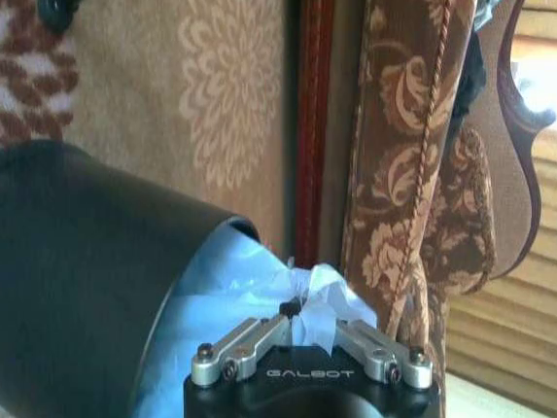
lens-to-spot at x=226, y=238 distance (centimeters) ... 29
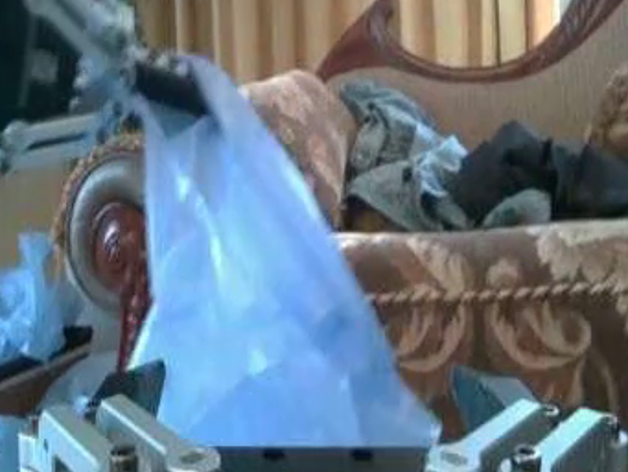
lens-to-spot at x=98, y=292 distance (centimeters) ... 113
